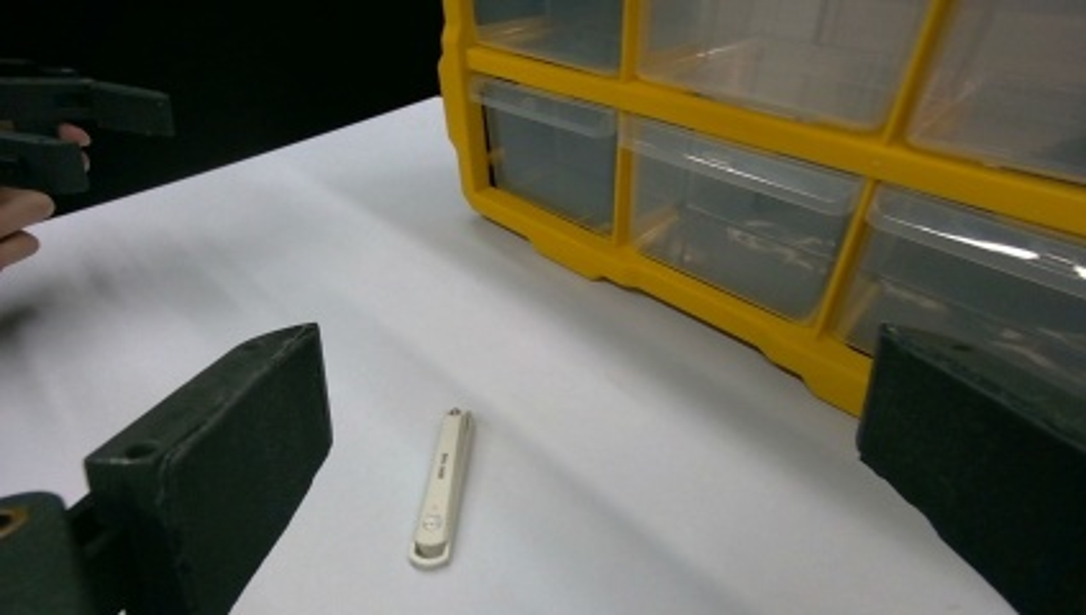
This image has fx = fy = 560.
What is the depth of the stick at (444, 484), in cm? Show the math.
Real span ≈ 6.5 cm
Edges: (427, 566), (460, 411)
Apparent span = √((460 − 427)² + (566 − 411)²) = 158 px
Depth = focal length × real span ÷ apparent span = 560 × 6.5 ÷ 158 = 23.0 cm
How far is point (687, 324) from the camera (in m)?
0.310
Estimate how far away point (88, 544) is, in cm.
5.5
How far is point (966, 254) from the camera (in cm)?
19.1
